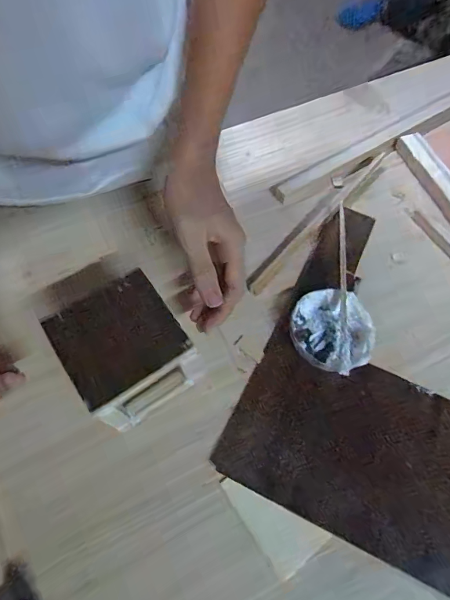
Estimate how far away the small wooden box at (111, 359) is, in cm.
34.7
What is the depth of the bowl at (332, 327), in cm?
39.1
